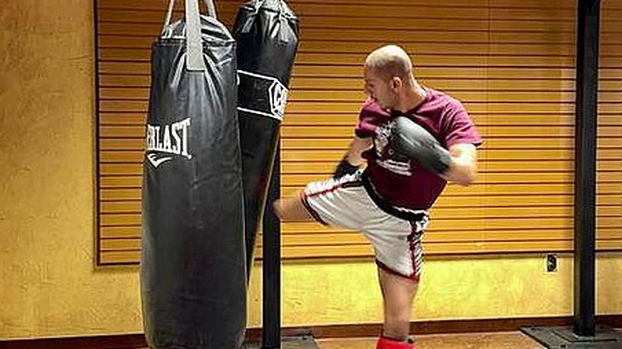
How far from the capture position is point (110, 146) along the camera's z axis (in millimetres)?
5166

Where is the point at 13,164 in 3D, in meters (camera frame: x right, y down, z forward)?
(-1.66, -0.06, 5.11)

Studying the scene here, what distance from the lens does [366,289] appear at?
218 inches

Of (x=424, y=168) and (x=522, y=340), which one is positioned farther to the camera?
(x=522, y=340)

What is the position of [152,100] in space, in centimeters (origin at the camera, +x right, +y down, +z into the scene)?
(-47, -22, 272)

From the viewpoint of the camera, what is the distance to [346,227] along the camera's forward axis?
155 inches

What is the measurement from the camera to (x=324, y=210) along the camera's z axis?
12.8 ft

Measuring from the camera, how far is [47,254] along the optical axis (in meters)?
5.20

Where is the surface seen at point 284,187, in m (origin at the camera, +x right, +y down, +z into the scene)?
(-0.16, 0.08, 5.38)

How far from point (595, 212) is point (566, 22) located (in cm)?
119

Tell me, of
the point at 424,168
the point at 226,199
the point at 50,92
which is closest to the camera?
the point at 226,199

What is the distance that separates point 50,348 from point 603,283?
3.41 metres

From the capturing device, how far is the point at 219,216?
8.64 feet

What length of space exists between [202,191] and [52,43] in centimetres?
284

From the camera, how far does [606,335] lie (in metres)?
5.47

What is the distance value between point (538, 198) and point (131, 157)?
2.50m

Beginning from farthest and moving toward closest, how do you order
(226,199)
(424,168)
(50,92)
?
(50,92) > (424,168) > (226,199)

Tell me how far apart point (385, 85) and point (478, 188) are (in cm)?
213

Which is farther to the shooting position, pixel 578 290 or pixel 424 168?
pixel 578 290

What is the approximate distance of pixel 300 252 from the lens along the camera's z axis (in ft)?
17.8

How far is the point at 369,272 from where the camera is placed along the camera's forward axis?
5.52 meters

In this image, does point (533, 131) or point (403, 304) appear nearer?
point (403, 304)

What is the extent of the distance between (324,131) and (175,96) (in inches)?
109
